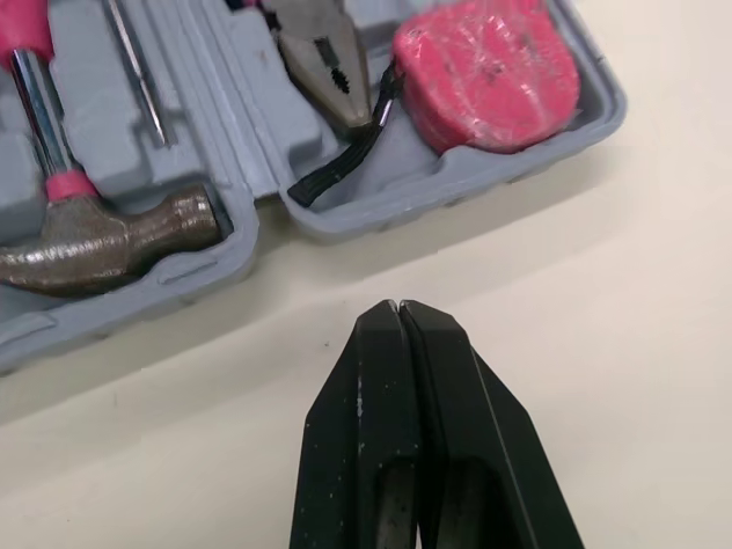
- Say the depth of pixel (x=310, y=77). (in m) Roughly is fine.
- 0.14 meters.
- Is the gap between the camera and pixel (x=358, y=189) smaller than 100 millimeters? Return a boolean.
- False
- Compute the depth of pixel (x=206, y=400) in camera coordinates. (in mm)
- 128 millimeters.
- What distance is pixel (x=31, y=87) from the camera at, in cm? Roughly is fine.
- 13 centimeters.
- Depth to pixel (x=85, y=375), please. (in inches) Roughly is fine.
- 5 inches.
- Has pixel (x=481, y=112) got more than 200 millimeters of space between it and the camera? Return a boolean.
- False
